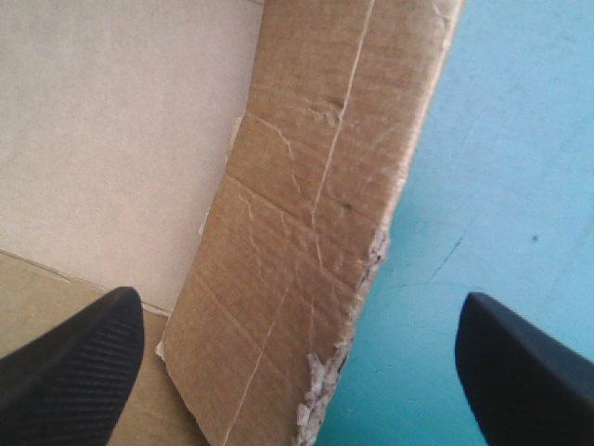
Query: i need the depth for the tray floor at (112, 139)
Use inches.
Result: Maybe 9.7 in.
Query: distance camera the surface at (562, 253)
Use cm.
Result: About 23.3 cm from the camera.
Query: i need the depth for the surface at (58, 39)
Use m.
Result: It's 0.245 m away.
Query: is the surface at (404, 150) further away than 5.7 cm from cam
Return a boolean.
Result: True
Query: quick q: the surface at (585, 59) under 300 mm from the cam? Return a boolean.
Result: True
